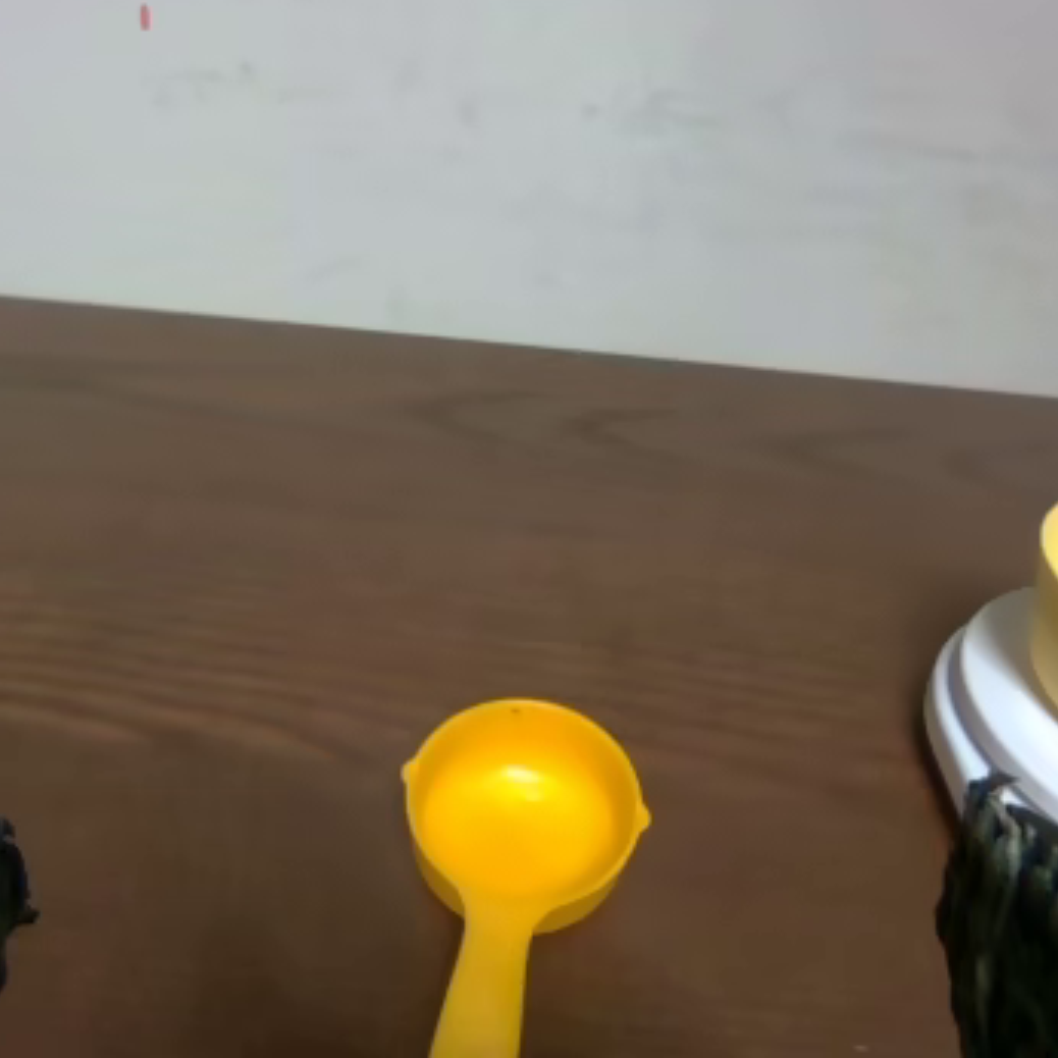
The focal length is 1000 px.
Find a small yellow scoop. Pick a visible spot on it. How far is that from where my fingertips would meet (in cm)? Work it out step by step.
Where the fingertips would meet: pixel (480, 861), depth ≈ 9.5 cm
Small yellow scoop: pixel (527, 811), depth ≈ 29.4 cm
Forward = object depth − fingertip depth = 29.4 − 9.5 = 19.9 cm
Right of the fingertips ≈ 1.2 cm
Down from the fingertips ≈ 5.6 cm
Distance = √(forward² + right² + down²) = √(19.9² + 1.2² + 5.6²) = 20.7 cm
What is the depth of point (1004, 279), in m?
0.585
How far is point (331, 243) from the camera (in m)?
0.586
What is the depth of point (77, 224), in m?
0.585
